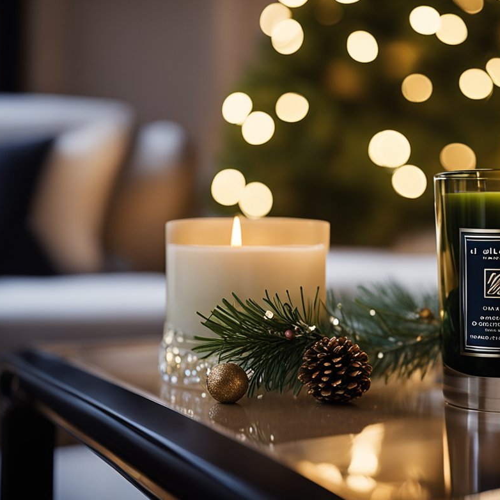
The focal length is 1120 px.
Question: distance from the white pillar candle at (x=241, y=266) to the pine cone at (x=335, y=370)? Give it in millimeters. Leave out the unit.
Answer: 80

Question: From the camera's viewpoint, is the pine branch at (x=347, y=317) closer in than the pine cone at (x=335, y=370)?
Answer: Nope

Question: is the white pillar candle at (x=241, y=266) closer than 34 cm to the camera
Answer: Nope

